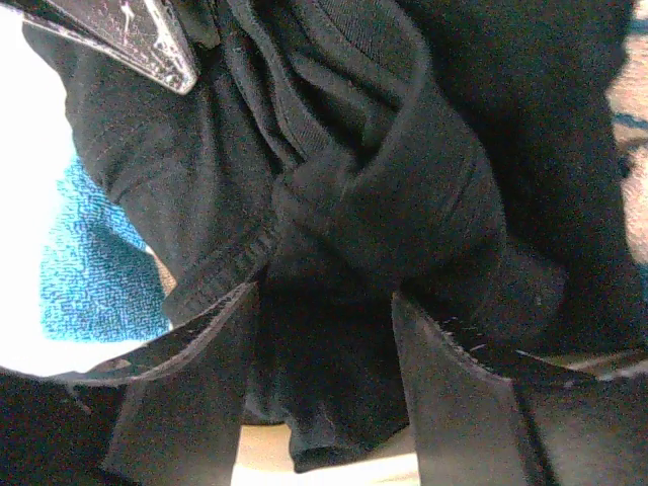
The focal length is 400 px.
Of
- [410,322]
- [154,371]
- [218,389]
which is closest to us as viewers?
[154,371]

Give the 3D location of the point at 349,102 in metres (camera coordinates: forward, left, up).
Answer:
(0.116, -0.007, 0.040)

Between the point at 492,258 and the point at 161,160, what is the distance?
11.1 centimetres

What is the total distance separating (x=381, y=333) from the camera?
0.133 metres

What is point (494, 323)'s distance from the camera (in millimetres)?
121

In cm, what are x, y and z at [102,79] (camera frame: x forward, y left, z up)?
(13.8, 7.9, 5.6)

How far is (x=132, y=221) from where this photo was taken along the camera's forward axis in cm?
14.4

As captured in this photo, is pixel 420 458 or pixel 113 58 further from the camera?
pixel 113 58

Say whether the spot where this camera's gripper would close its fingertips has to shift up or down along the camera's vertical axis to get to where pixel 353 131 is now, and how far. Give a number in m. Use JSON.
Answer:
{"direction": "up", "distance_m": 0.050}

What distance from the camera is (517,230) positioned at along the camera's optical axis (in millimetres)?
121

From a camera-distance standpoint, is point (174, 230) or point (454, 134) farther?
point (174, 230)

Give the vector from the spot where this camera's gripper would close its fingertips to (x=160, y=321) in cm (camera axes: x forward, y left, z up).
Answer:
(1.4, 6.8, -1.8)

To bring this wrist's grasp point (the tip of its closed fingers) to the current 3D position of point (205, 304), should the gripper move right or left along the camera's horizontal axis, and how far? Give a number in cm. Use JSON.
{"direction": "left", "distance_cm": 4.0}

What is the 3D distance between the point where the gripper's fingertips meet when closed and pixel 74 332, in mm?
99

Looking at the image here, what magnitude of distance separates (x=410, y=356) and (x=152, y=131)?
0.112 m

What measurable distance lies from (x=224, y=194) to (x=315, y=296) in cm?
4.5

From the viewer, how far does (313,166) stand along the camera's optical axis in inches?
4.79

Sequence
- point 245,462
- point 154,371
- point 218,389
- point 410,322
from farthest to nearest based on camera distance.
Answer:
point 245,462 → point 410,322 → point 218,389 → point 154,371

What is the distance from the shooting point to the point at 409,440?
14.0 centimetres

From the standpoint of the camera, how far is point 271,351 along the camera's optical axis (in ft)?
0.438

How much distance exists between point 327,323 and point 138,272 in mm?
84

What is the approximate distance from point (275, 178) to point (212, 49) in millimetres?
52

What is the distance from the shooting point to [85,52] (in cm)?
14.0

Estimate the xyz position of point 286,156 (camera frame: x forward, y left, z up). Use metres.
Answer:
(0.135, 0.014, 0.028)

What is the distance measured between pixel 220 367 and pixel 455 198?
0.071 meters

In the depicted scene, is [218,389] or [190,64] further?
[190,64]

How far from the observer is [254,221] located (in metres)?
0.130
